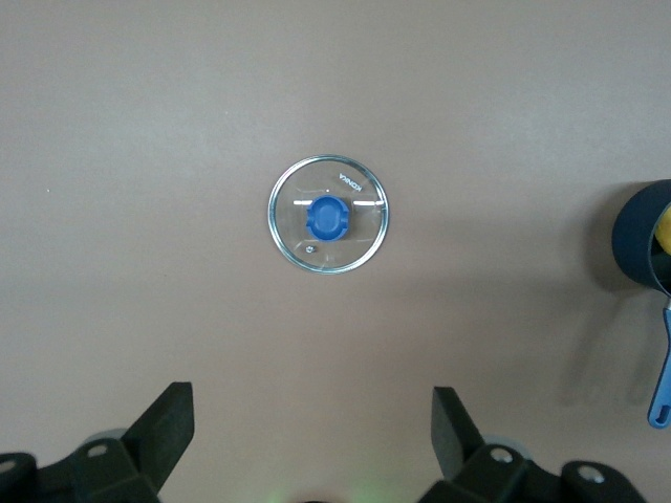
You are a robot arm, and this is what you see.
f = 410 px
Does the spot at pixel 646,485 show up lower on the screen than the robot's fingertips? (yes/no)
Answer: Yes.
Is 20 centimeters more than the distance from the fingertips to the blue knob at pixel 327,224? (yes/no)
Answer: No.
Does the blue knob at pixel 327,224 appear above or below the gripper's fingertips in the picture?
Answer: Above.
